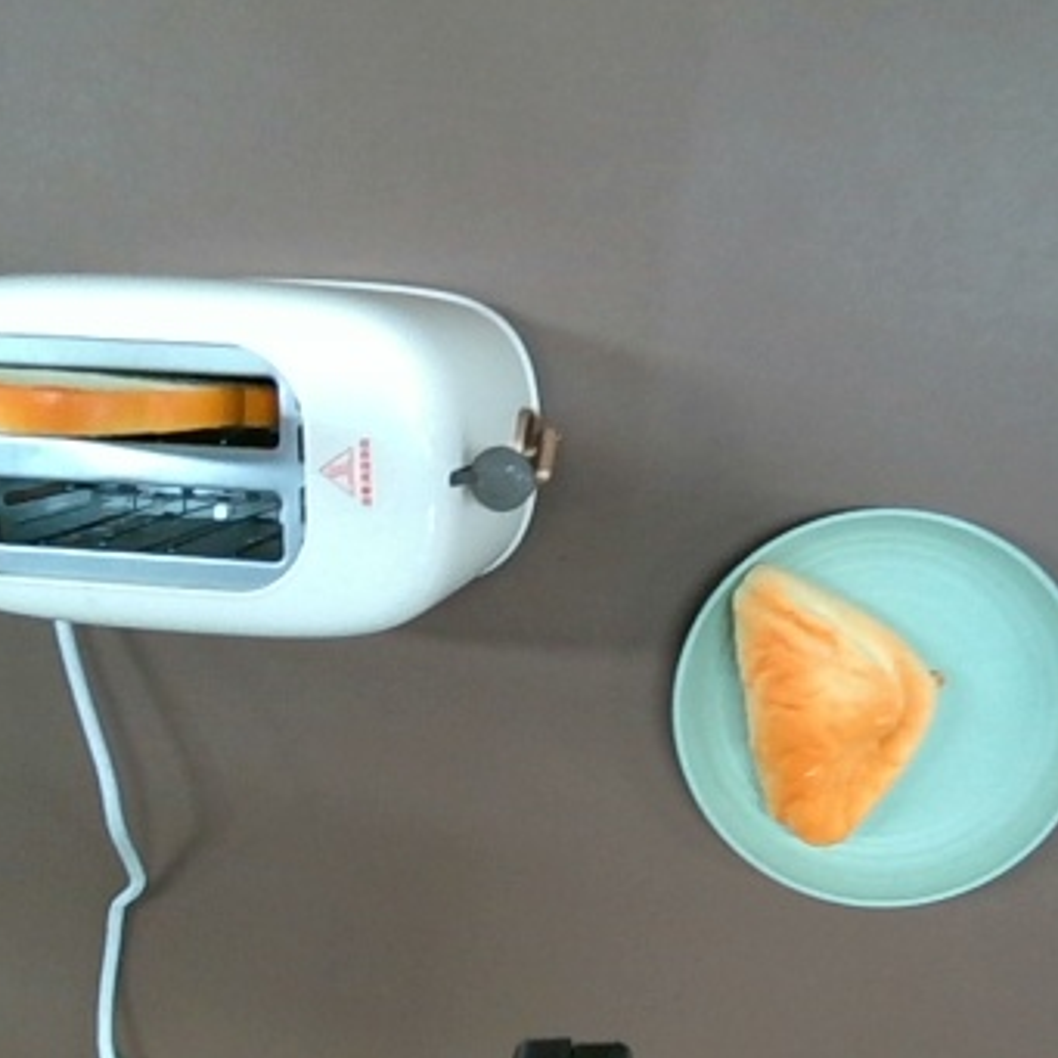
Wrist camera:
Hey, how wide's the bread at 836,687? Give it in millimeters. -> About 93 millimeters.
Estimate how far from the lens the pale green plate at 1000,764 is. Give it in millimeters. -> About 586 millimeters.
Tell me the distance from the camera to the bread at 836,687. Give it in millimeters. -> About 546 millimeters.
